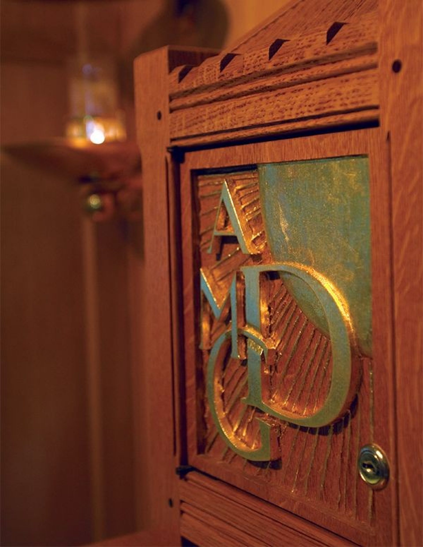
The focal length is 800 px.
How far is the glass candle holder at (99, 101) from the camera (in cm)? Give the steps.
Opposite edges: (95, 59), (95, 144)
Actual size: about 15.2 cm
Apparent size = 144 - 59 = 85 px
Depth = focal length * actual size / apparent size = 800 * 15.2 / 85 = 143.1 cm
